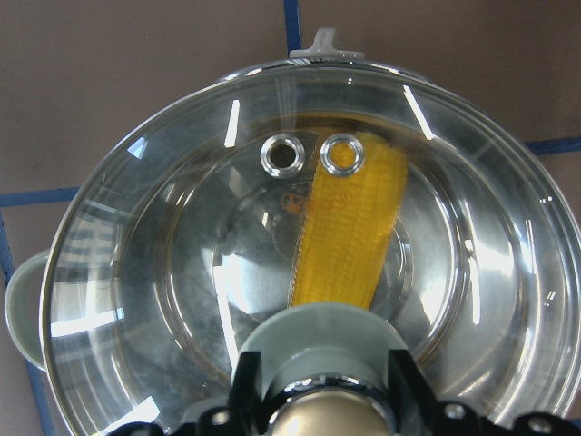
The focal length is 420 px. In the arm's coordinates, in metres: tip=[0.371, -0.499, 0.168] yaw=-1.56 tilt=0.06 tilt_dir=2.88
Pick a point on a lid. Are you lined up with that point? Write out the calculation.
Lid: at (172, 259)
Spot straight below the gripper: (324, 372)
Gap right in the image ≈ -0.089 m
Gap up in the image ≈ 0.018 m
Image right, in the arm's axes = (cos(yaw), sin(yaw)) = (cos(-1.56), sin(-1.56)) = (0.011, -1.000)
Image up, in the arm's axes = (-sin(yaw), cos(yaw)) = (1.000, 0.011)
Move = gap right × image right + gap up × image up = -0.089 × (0.011, -1.000) + 0.018 × (1.000, 0.011) = (0.017, 0.089) m
Goal = tip + move = (0.371, -0.499) + (0.017, 0.089) = (0.388, -0.410) m
Length of the move = √(0.017² + 0.089²) = 0.091 m
Lined up (within 0.02 m)? 0.091 ≥ 0.02, so no
